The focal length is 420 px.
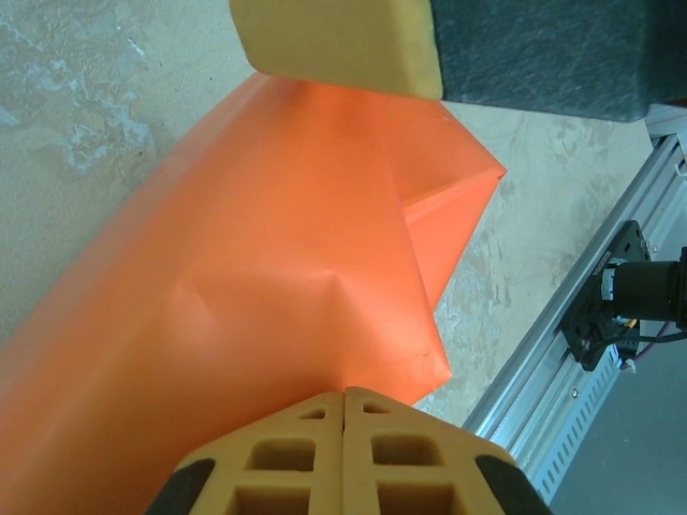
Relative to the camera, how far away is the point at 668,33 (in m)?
0.061

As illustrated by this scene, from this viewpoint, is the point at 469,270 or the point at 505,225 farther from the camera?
the point at 505,225

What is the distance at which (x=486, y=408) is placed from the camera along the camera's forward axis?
0.349m

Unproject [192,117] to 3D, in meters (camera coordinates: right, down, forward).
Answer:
(-0.081, -0.076, 0.230)

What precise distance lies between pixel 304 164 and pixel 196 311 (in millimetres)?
37

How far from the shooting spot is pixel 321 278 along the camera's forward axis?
0.084 meters

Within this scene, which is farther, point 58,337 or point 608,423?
point 608,423

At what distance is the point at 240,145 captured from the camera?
0.091 meters

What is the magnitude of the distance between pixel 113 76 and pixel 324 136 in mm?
172

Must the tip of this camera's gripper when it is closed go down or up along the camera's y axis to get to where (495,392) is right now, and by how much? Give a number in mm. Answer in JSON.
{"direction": "down", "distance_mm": 84}

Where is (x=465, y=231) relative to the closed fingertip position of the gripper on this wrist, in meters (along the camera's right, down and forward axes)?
(0.035, -0.041, 0.027)

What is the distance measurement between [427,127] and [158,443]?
0.099 metres

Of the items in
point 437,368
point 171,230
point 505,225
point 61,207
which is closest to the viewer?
point 171,230

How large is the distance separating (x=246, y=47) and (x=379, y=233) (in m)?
0.047

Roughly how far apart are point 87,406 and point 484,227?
33.9 centimetres

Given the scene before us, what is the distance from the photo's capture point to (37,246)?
0.620ft

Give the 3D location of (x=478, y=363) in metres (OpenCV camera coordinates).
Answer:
(0.116, 0.090, 0.348)

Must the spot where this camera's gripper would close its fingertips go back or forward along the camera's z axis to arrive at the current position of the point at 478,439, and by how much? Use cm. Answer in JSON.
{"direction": "back", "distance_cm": 2.6}

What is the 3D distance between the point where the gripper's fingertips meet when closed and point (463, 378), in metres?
0.271

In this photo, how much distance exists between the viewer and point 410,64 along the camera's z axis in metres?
0.059

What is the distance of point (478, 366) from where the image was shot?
347mm

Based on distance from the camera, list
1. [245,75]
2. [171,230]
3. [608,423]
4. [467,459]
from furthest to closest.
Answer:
[608,423] → [245,75] → [171,230] → [467,459]

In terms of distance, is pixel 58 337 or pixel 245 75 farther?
pixel 245 75

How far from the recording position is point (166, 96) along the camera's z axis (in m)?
0.223

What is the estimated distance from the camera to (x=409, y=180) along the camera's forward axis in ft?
0.351

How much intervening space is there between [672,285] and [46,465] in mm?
492

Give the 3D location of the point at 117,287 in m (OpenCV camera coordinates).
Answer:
(-0.042, 0.006, 0.079)
